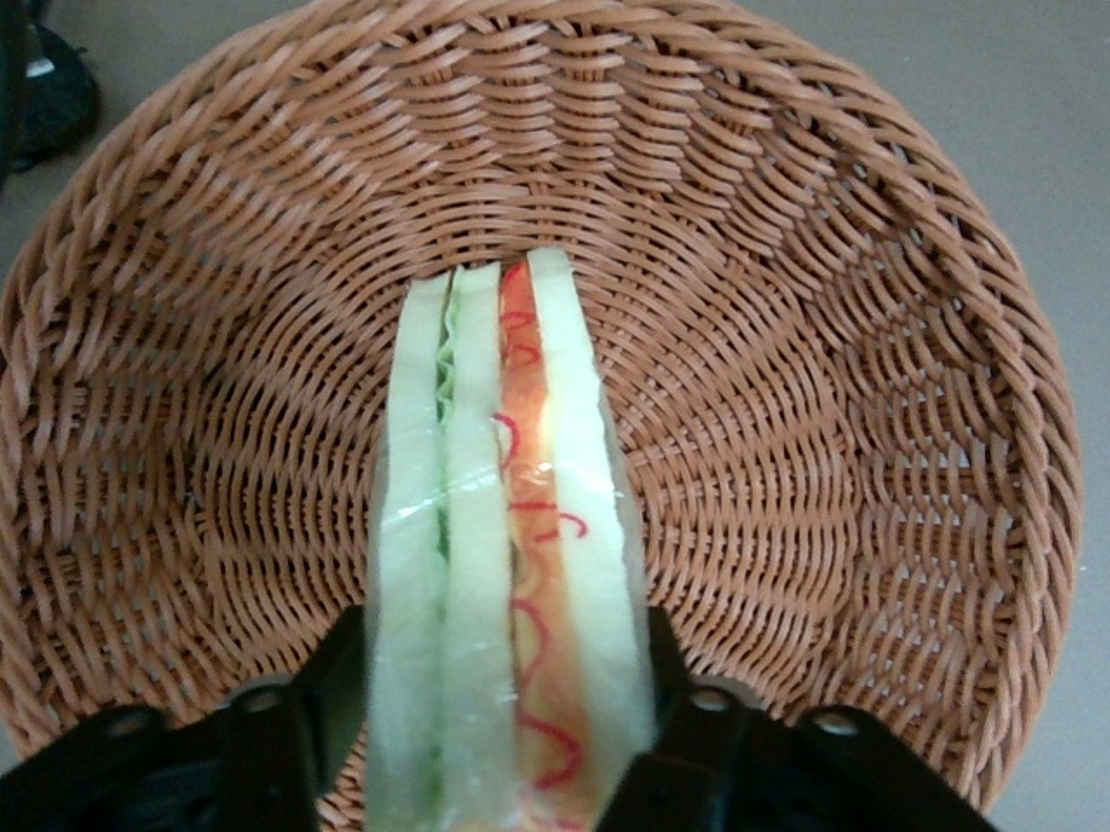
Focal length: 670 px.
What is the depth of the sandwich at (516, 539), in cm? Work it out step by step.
Actual size ≈ 5.8 cm
Opposite edges: (370, 539), (639, 539)
Apparent size = 639 - 370 = 269 px
Distance = focal length * actual size / apparent size = 670 * 5.8 / 269 = 14.4 cm
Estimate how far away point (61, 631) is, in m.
0.187
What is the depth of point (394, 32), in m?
0.162
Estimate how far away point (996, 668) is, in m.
0.181
